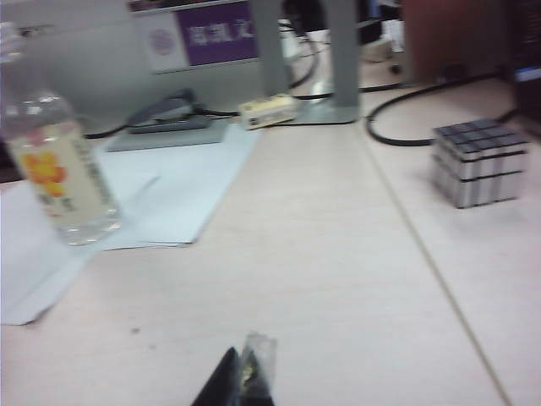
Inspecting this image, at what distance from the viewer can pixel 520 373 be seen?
21.6cm

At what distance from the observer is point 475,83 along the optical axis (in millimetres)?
607

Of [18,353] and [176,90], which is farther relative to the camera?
[176,90]

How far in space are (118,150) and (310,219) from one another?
361 mm

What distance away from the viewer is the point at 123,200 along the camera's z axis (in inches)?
17.78

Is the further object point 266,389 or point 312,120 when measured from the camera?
point 312,120

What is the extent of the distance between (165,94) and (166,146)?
0.370 feet

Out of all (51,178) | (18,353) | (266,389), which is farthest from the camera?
(51,178)

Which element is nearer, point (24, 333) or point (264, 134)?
point (24, 333)

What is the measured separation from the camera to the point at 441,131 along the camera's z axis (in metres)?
0.36

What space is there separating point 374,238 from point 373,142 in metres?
0.19

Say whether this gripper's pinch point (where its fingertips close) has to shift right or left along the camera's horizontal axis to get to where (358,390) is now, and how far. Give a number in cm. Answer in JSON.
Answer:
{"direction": "right", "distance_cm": 5.7}

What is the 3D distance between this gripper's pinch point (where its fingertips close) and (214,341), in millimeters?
183

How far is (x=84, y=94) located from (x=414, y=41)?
1.755 feet

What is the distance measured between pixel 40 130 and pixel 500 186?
398mm

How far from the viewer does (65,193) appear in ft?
1.17

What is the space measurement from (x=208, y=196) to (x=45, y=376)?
226 millimetres

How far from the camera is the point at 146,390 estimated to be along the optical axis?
0.24 meters

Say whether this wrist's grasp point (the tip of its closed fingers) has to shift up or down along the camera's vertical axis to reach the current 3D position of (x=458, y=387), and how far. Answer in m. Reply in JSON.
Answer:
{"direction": "down", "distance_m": 0.066}

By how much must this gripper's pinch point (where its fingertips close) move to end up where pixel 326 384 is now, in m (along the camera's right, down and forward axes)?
(0.039, 0.071, 0.133)

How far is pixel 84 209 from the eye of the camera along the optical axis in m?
0.37

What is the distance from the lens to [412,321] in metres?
0.26

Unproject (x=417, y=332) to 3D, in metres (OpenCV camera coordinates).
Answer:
(0.091, 0.084, 0.248)

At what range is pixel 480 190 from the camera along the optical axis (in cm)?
33.6

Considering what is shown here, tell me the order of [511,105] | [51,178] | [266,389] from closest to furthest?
[266,389] < [51,178] < [511,105]

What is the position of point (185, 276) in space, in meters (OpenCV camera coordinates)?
(-0.076, 0.063, 0.327)

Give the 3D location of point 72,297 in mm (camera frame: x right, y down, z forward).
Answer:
(-171, 80, 326)
